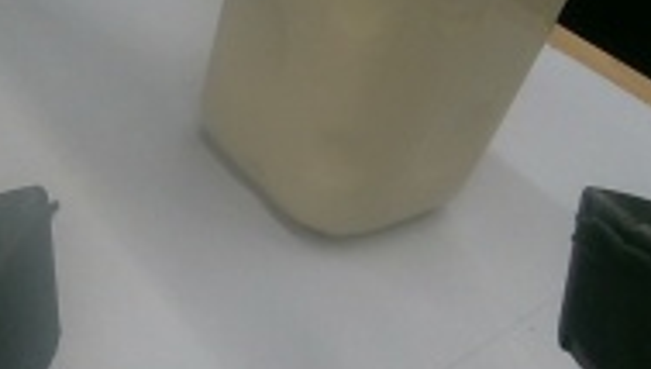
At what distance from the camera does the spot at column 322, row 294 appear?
About 224 mm
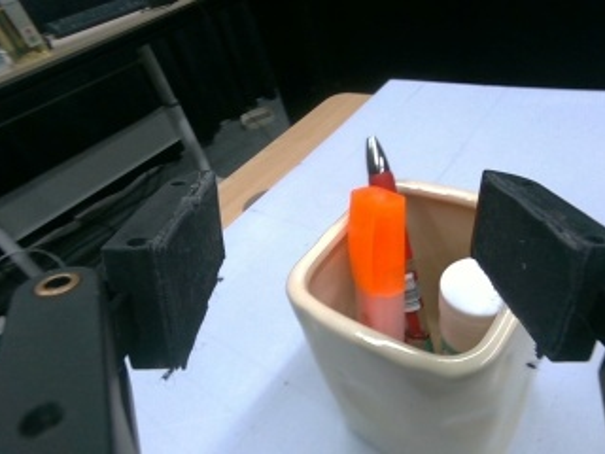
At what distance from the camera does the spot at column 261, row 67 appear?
About 2355 mm
